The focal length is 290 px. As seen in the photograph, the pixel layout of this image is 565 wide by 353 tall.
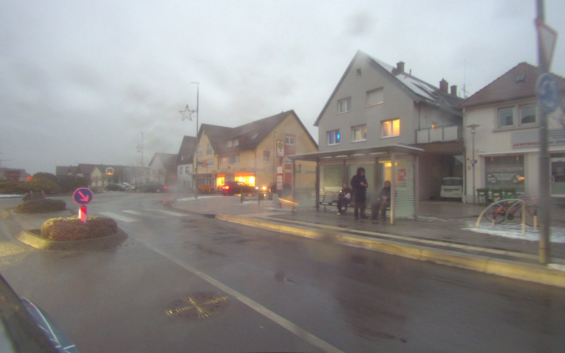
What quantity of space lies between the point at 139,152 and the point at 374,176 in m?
38.2

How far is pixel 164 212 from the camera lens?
46.0ft

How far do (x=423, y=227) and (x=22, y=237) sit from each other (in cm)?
1076

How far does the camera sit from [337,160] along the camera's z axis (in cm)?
1229

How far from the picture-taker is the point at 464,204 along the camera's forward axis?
1948 cm

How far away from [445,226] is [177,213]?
36.1 feet

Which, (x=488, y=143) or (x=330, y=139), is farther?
(x=330, y=139)

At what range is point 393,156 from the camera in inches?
406

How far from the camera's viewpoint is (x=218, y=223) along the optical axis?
10.8 m

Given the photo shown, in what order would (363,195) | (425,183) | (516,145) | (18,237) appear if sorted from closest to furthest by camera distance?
(18,237)
(363,195)
(516,145)
(425,183)

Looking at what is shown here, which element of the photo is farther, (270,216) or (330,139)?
(330,139)

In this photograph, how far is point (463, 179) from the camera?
21.0 metres

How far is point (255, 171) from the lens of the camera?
4040cm

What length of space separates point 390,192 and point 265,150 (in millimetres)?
32375

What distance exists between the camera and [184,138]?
218 feet

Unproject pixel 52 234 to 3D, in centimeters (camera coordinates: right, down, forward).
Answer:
(-528, 135, 687)

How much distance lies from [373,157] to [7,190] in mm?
25615

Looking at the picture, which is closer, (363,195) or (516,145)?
(363,195)

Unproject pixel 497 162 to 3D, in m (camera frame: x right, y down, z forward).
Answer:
(13.87, -0.79, 18.56)

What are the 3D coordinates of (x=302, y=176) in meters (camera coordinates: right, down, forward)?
(3.77, 0.17, 45.65)

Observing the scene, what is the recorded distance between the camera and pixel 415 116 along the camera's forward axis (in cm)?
2176

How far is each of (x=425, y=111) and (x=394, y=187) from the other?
1708 cm

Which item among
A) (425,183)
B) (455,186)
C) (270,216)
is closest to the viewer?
(270,216)
